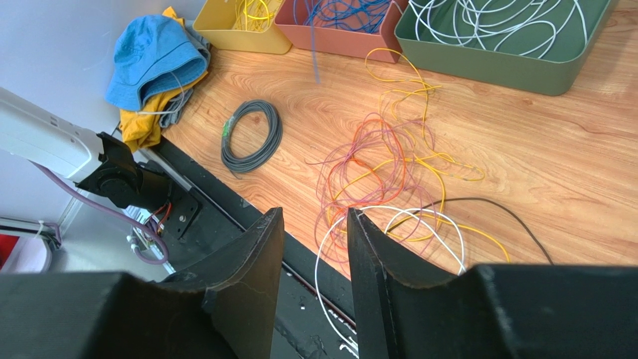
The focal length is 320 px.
Looking at this photo, what's the depth of the spot at pixel (595, 42)?
A) 5.7 inches
B) 25.8 inches
C) 12.1 inches
D) 2.7 inches
C
does the spot at pixel (285, 302) sit further than 7 inches away from the lens
A) Yes
B) No
A
Estimate the real-world distance between the spot at pixel (285, 302) and the spot at pixel (543, 129).
A) 13.4 inches
B) 19.4 inches
C) 9.3 inches
A
Depth ordering question: the spot at pixel (307, 67) in front of the spot at pixel (445, 197) relative to the camera?
A) No
B) Yes
A
Tell me if the spot at pixel (537, 218) is beyond 30 inches from the camera.
A) Yes
B) No
B
Find the real distance, not the image one, between the spot at pixel (537, 218) and the spot at pixel (502, 70).
A) 12.8 inches
B) 5.9 inches
C) 2.7 inches
B
